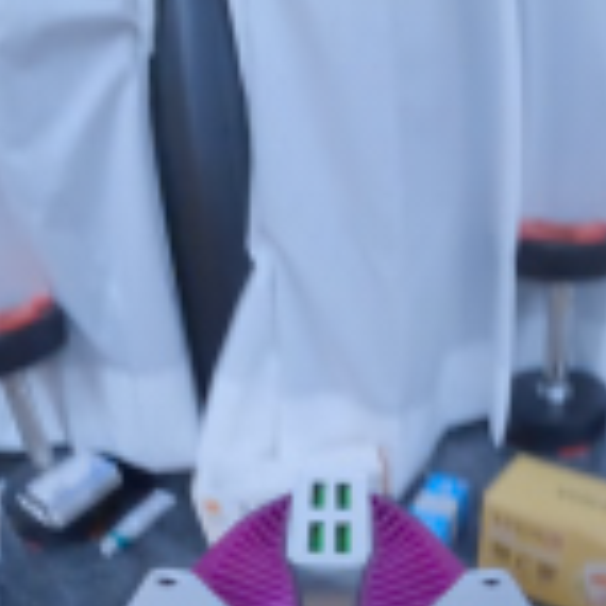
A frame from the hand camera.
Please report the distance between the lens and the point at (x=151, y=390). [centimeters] Maybe 45.4 centimeters.
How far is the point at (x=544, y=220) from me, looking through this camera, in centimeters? 52.3 centimeters.
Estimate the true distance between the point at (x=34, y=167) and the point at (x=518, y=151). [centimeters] ~46.7 centimeters
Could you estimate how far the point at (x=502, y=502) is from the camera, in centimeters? 30.8 centimeters from the camera.
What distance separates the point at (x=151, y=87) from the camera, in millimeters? Looks like 401 millimeters.
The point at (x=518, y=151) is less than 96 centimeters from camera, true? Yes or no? Yes.
